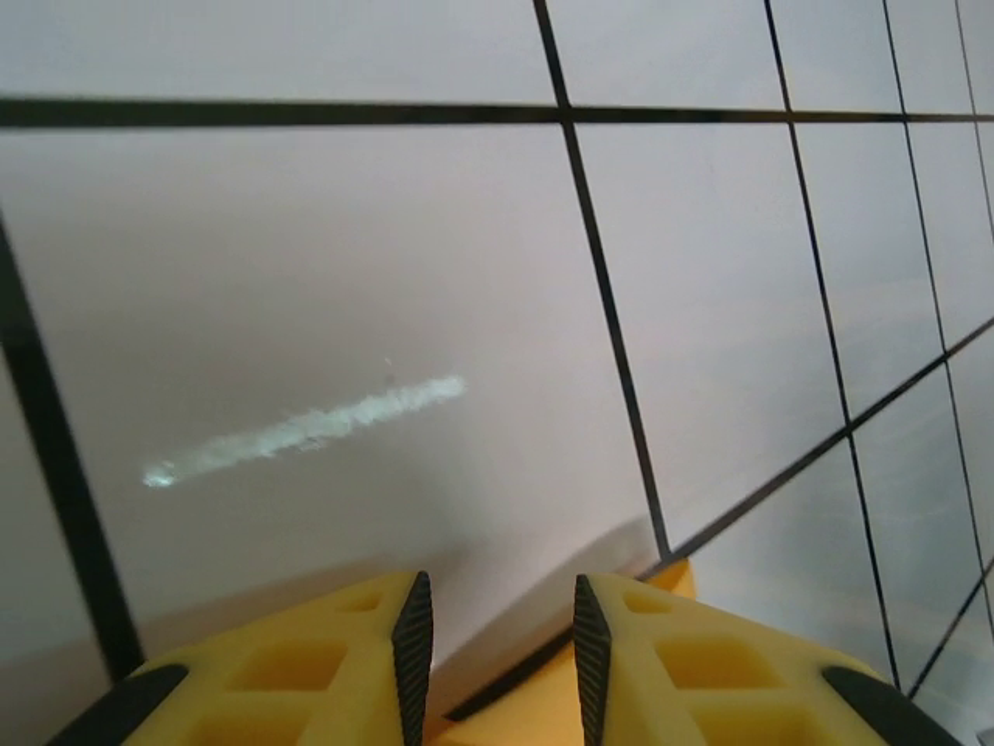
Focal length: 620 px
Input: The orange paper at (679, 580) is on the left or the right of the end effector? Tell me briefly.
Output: The lateral correction needed for the orange paper at (679, 580) is to the right.
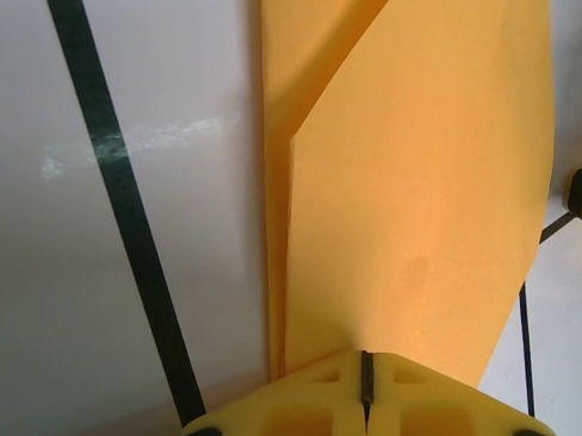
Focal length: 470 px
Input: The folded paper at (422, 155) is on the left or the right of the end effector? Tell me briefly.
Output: The lateral correction needed for the folded paper at (422, 155) is to the right.
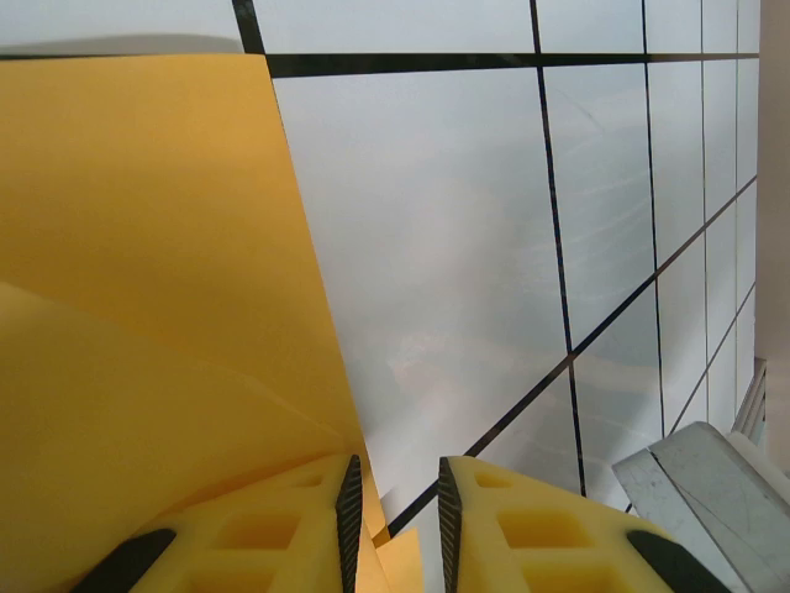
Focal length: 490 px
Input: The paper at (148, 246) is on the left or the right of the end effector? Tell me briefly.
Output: The lateral correction needed for the paper at (148, 246) is to the left.
